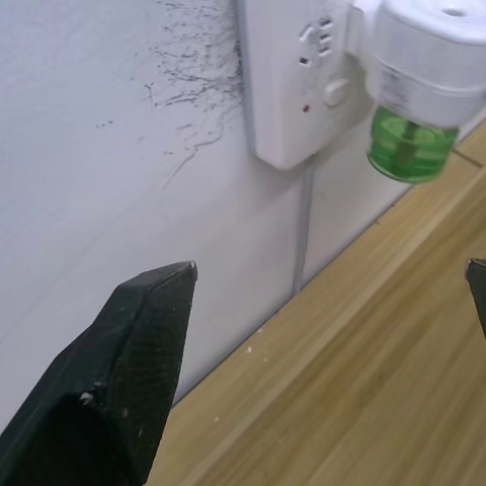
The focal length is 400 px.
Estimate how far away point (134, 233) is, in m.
0.195
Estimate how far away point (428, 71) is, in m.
0.150
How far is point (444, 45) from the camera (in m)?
0.142
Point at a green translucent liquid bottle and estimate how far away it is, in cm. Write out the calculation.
Location: (408, 151)
Edge pixels: (372, 138), (446, 159)
Size in the image = sqrt((446 - 372)^2 + (159 - 138)^2) = 77 px
Actual size: about 3.8 cm
Distance = focal length * actual size / size in the image = 400 * 3.8 / 77 = 19.7 cm
